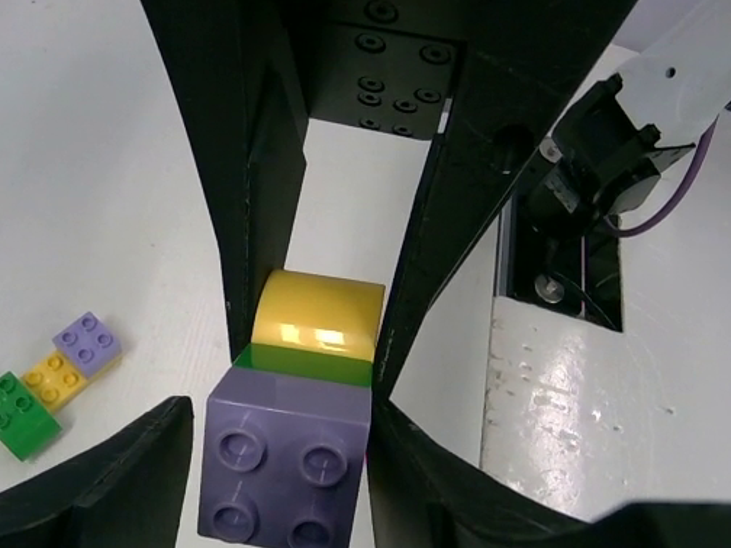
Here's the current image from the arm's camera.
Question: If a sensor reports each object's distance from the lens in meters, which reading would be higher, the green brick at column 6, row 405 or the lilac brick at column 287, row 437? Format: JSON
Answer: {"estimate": "the green brick"}

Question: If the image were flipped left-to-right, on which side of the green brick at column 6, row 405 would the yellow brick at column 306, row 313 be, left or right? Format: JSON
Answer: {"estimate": "left"}

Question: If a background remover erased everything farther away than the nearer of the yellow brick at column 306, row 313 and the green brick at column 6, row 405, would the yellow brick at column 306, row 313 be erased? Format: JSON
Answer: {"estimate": "no"}

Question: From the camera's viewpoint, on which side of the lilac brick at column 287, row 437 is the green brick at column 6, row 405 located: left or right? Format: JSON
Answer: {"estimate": "left"}

